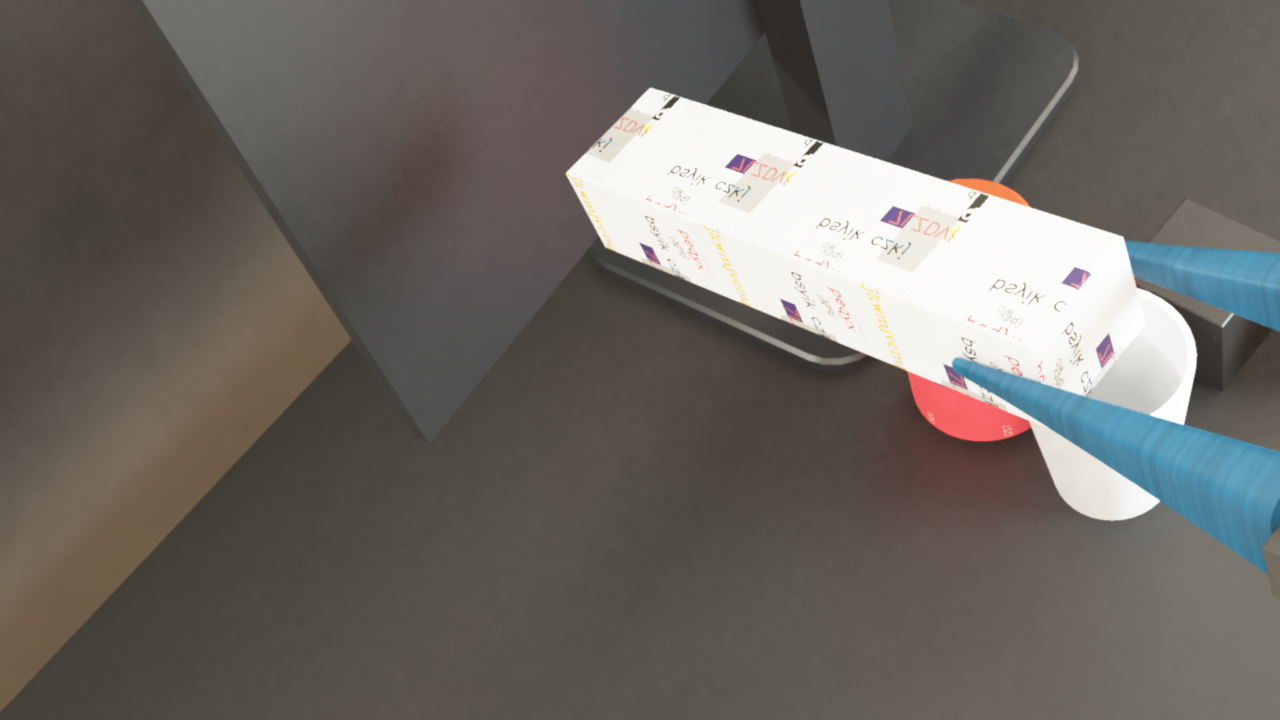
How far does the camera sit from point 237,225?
0.927 m

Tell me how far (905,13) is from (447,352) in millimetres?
356

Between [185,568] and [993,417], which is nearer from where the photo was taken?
[993,417]

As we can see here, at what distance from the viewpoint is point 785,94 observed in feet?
2.784

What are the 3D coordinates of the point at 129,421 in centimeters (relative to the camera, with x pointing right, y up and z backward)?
(-25.4, -3.1, -92.9)

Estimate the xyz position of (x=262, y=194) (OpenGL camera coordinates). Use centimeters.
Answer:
(-12.5, 5.5, -61.8)

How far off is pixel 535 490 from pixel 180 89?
9.73 inches

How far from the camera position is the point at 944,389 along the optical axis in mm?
782

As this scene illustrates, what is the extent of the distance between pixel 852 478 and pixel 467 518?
17.8 centimetres

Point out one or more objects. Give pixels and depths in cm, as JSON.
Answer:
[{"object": "box", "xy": [861, 248], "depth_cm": 53.9}]

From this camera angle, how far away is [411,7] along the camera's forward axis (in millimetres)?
635

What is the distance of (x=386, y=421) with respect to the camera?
2.960ft

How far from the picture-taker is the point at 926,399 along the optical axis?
80.2 cm

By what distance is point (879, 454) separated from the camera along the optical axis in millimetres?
823

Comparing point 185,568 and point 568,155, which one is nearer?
point 568,155

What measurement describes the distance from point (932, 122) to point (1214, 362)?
0.648 ft

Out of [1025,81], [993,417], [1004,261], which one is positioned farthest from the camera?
[1025,81]

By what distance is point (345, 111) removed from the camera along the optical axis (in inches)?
24.76
